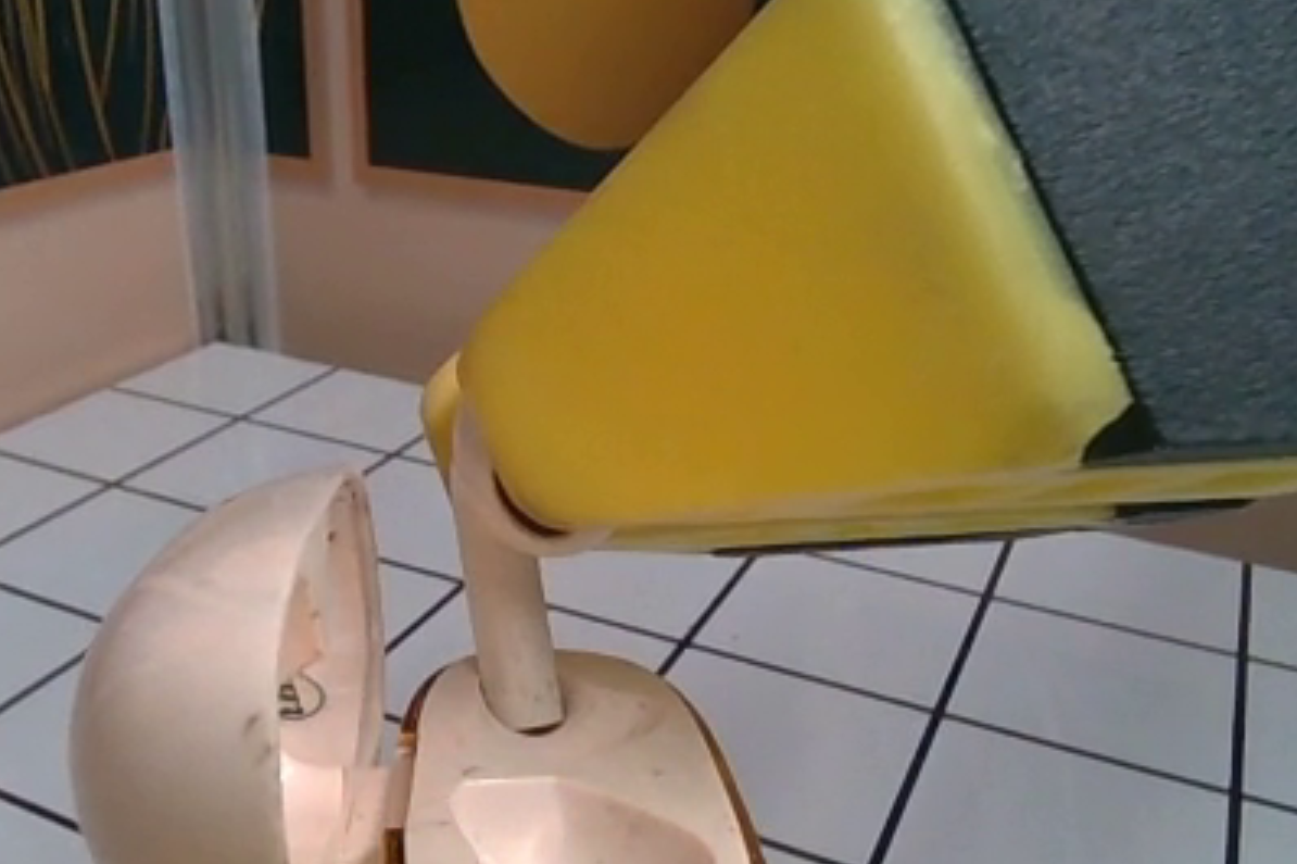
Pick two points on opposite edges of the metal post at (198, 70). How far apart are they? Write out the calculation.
Physical span: about 5.6 cm
Edge pixels: (166, 74), (257, 65)
Span in pixels = sqrt((257 - 166)^2 + (74 - 65)^2) = 91 px
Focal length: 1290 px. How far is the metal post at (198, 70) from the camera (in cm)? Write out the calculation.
Depth = focal length * physical span / span in pixels = 1290 * 5.6 / 91 = 79.4 cm
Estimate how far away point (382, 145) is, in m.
0.787
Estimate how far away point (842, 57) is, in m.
0.072
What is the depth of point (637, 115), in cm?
70.7
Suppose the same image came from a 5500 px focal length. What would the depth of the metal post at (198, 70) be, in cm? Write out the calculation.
Depth = focal length * physical span / span in pixels = 5500 * 5.6 / 91 = 338.5 cm
